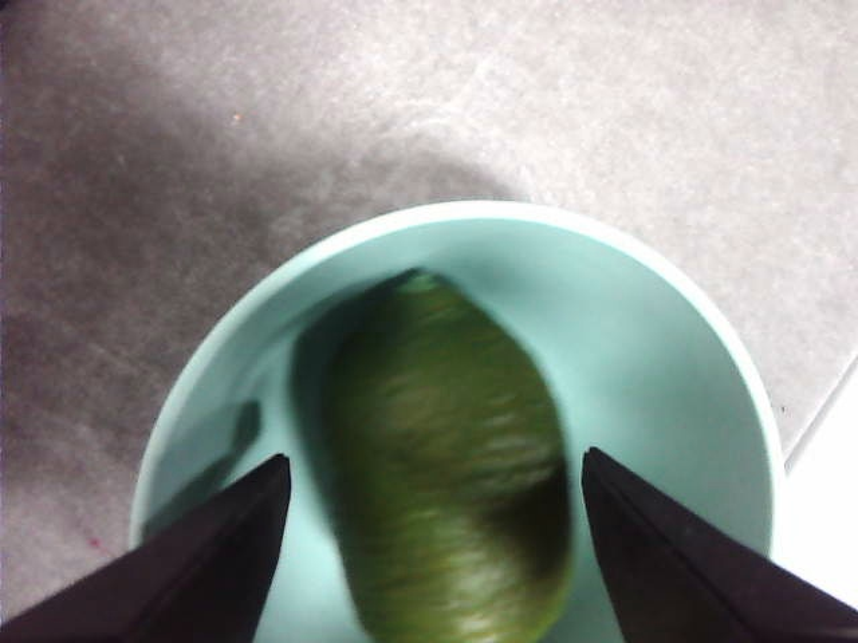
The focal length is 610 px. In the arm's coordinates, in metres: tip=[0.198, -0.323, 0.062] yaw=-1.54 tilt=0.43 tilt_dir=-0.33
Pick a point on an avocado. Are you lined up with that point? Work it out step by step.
Avocado: pixel (445, 441)
Spot straight below the gripper: (443, 468)
Gap right in the image ≈ -0.001 m
Gap up in the image ≈ 0.007 m
Image right, in the arm's axes = (cos(yaw), sin(yaw)) = (cos(-1.54), sin(-1.54)) = (0.031, -1.000)
Image up, in the arm's axes = (-sin(yaw), cos(yaw)) = (1.000, 0.031)
Move = gap right × image right + gap up × image up = -0.001 × (0.031, -1.000) + 0.007 × (1.000, 0.031) = (0.007, 0.001) m
New position = tip + move = (0.198, -0.323) + (0.007, 0.001) = (0.205, -0.322) m
Distance to move = √(0.007² + 0.001²) = 0.007 m
Lined up (within 0.02 m)? 0.007 < 0.02, so yes
